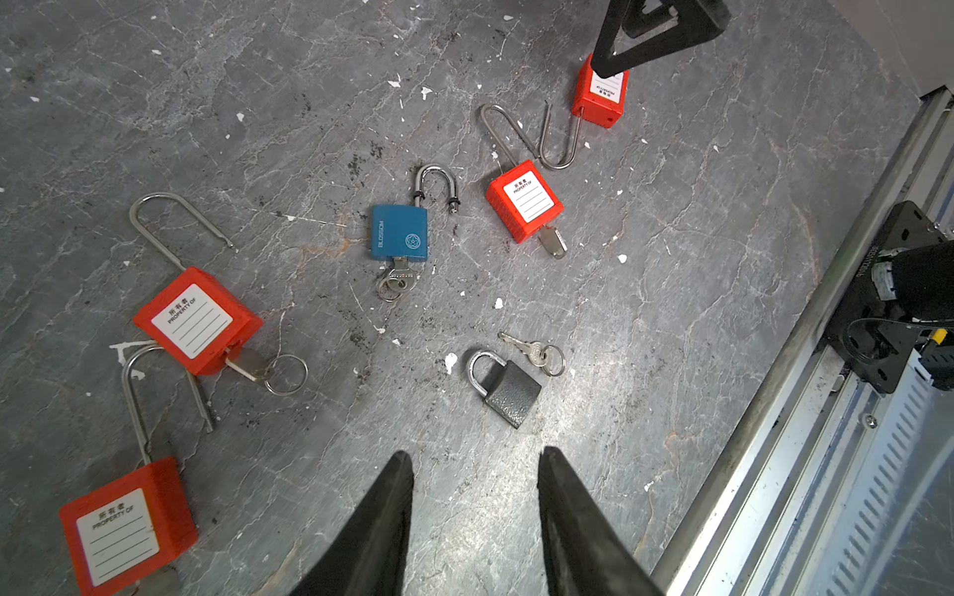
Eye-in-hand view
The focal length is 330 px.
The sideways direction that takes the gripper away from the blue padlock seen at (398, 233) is right.
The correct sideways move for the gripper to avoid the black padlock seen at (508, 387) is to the left.
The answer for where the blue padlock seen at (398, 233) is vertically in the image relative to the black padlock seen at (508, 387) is up.
